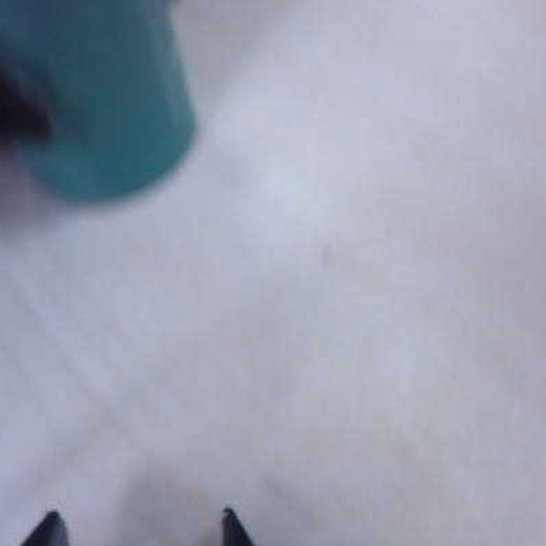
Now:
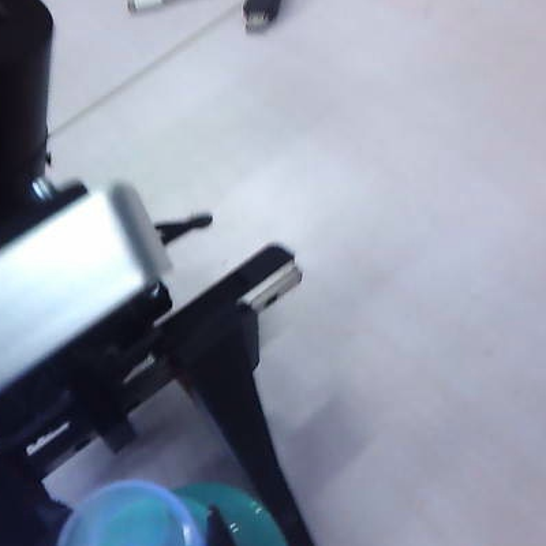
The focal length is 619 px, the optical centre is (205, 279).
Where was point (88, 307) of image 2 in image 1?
moved
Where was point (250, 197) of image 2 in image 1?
out of view
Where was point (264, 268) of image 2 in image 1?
moved
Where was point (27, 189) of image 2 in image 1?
moved
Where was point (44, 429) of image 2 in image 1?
moved
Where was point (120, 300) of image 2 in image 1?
moved
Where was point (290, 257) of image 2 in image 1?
moved
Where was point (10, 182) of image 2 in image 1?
moved
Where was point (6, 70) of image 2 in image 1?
moved
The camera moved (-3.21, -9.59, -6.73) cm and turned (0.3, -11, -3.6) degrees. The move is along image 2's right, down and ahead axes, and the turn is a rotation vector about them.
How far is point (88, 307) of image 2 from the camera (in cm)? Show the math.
Same point in image 1: it moved, so can't triangulate
Depth: about 12.0 cm
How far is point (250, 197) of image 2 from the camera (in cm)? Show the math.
Same point in image 1: out of view, so can't triangulate
Depth: about 31.5 cm
